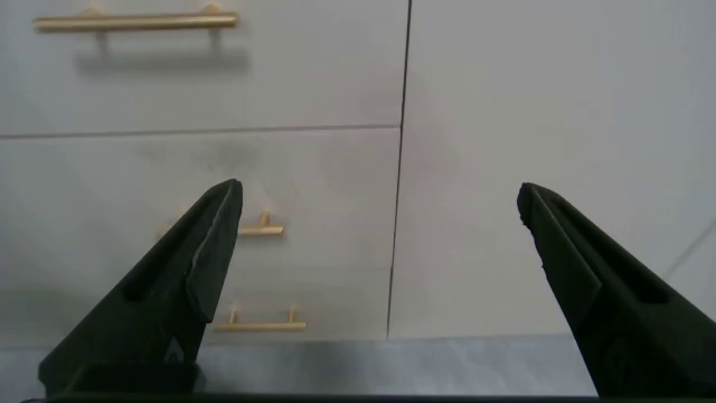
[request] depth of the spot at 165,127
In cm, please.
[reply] 33.2 cm
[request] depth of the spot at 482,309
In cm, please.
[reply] 60.8 cm
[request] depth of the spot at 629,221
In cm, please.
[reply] 45.9 cm
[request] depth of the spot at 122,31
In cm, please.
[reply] 27.3 cm
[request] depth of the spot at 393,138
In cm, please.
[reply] 35.3 cm
